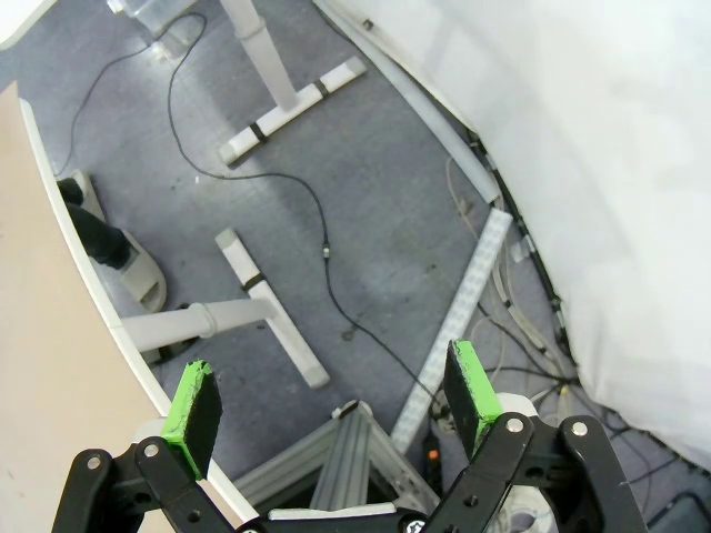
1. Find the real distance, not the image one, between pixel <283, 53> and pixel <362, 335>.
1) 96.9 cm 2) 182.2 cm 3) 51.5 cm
1
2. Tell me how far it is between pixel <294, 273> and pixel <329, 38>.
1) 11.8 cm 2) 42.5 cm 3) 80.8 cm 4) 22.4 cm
3
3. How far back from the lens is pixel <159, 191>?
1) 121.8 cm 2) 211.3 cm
1
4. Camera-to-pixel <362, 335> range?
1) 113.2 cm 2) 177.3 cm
1
